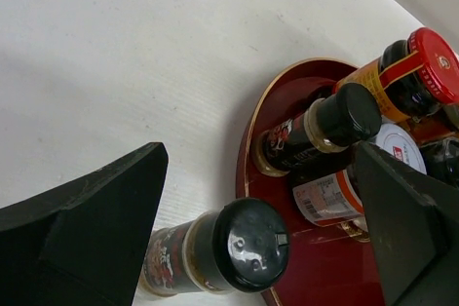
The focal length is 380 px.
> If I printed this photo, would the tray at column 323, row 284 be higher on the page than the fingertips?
No.
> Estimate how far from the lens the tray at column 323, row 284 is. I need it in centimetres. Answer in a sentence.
The photo places the tray at column 323, row 284 at a depth of 31.0cm.
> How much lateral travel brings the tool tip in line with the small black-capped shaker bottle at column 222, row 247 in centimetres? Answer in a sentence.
Compared with the fingertips, the small black-capped shaker bottle at column 222, row 247 sits off to the side by 1.5cm to the left.
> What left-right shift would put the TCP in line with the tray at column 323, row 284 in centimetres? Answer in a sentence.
The horizontal offset in the image from the tool tip to the tray at column 323, row 284 is 4.7cm to the right.
